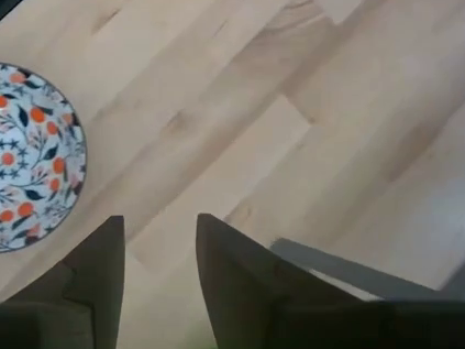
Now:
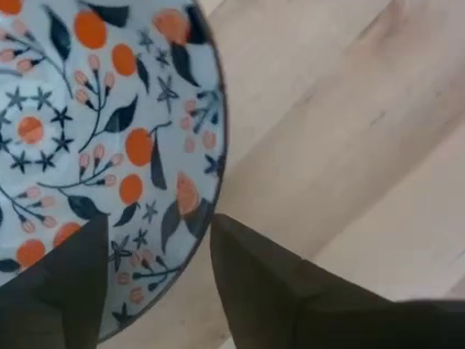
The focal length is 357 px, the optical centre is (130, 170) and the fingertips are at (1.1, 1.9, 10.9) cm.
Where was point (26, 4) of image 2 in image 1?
[9, 103]
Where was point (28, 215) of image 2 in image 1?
[4, 199]
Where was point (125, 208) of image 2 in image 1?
[52, 193]
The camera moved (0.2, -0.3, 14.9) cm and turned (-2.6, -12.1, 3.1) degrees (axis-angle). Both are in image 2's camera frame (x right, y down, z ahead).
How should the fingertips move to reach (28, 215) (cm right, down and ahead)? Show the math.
In image 1: (4, 199)
Lens distortion: small
Without the rotation = (4, 199) rotated by (2.6, 12.1, -3.1) degrees = (85, 186)
Parallax in x = 85 - 28 = 57 px
Pixels from centre = 85 - 130 = -45 px
Depth = (focal length × move right - pixels from centre × move ahead) / parallax = (357 × 0.2 - (-45) × 14.9) / 57 = (71.4 - (-670.5)) / 57 = 741.9 / 57 = 13.0 cm
Right of the camera = (x - centre x) × depth / focal length = (28 - 130) × 13.0 / 357 = -3.7 cm
Down from the camera = (y - centre y) × depth / focal length = (215 - 170) × 13.0 / 357 = 1.6 cm
From the fingertips = (right, down, depth) - fingertips = (-3.7, 1.6, 13.0) - (1.1, 1.9, 10.9) = (-4.8, -0.3, 2.1) cm
Would the fingertips close on that exact spot? no
